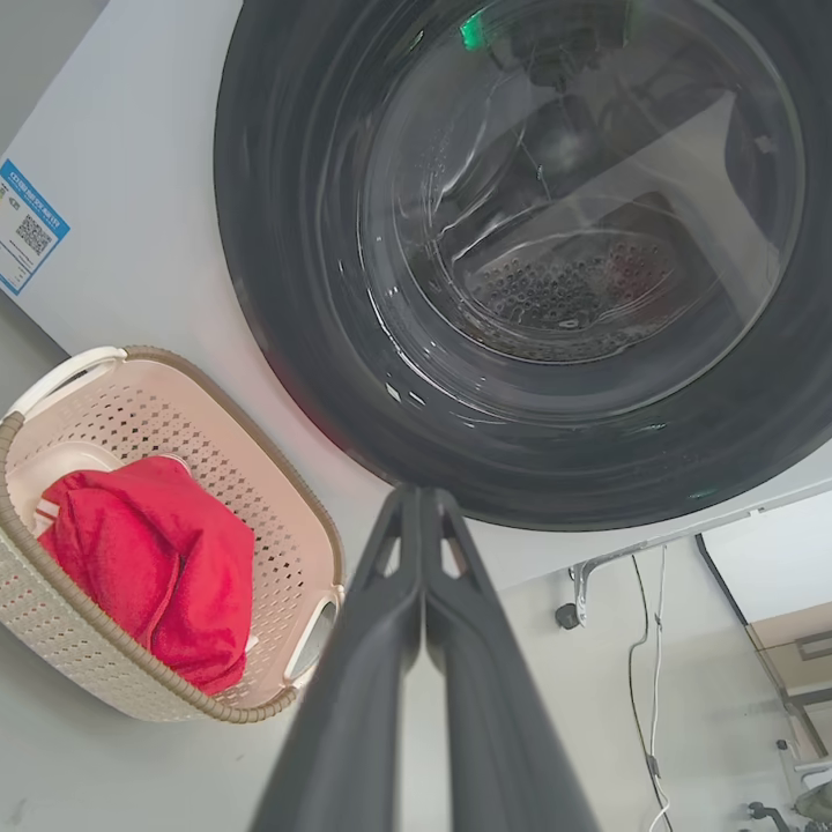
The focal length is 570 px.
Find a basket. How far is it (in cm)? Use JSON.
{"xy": [126, 406], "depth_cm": 46.0}
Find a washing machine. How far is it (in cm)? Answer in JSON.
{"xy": [619, 264], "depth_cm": 39.6}
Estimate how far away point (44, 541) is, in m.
0.381
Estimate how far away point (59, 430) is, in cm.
43.4
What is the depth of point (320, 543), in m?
0.498
